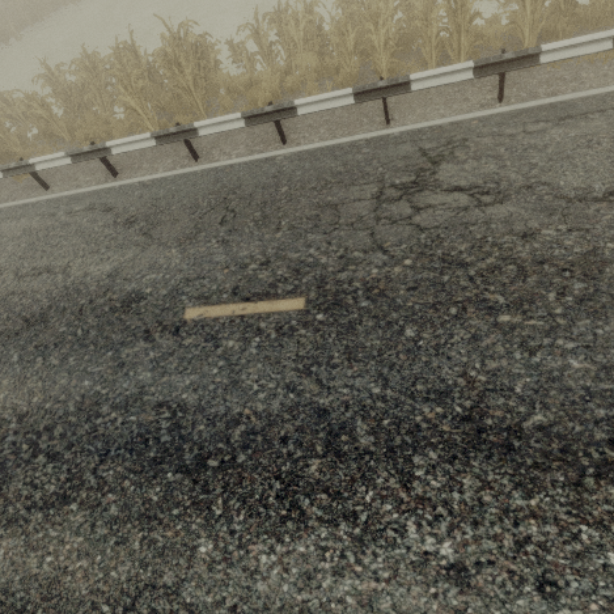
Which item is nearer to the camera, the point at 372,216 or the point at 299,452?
the point at 299,452

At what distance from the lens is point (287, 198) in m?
6.83

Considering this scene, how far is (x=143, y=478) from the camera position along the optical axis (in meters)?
4.86

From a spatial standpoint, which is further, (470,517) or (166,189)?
(166,189)

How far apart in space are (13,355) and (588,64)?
10.6 m

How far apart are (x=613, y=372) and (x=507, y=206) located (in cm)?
241

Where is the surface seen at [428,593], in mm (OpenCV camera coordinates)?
(992, 2307, 3625)

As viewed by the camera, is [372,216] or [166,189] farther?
[166,189]

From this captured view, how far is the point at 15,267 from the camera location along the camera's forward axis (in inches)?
311

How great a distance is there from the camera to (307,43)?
9.56 meters

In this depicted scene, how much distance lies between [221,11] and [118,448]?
17.8 meters

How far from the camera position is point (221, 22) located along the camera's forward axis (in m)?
15.5

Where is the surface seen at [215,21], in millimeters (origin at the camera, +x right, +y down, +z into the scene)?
(-3651, -11397, 15746)

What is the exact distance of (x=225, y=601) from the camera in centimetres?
404

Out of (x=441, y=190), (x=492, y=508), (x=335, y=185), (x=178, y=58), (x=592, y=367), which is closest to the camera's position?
(x=492, y=508)

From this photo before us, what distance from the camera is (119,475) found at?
4960mm

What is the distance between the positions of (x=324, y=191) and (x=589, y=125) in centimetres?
401

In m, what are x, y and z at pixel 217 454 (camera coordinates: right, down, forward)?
(-0.97, 1.59, 4.74)

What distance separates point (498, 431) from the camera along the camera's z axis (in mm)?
4049

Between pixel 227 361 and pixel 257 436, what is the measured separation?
1.06 m

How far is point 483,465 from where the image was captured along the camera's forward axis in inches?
155

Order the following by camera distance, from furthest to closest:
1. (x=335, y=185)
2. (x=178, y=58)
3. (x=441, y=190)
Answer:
1. (x=178, y=58)
2. (x=335, y=185)
3. (x=441, y=190)

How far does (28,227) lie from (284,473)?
25.7 ft
